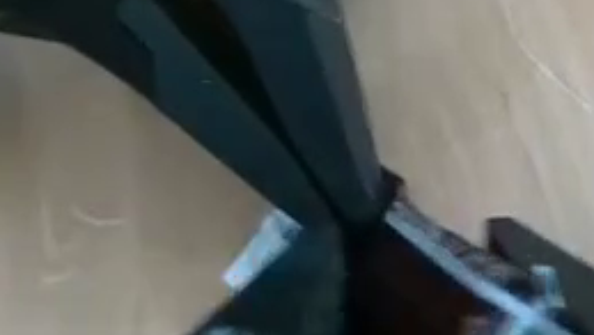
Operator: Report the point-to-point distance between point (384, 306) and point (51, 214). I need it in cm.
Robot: 8.6
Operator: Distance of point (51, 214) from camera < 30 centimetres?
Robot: Yep.
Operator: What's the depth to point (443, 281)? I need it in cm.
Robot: 8.8
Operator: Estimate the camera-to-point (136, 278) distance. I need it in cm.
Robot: 14.1
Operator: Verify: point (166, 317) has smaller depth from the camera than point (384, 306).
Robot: Nope.
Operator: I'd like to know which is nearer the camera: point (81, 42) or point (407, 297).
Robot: point (407, 297)
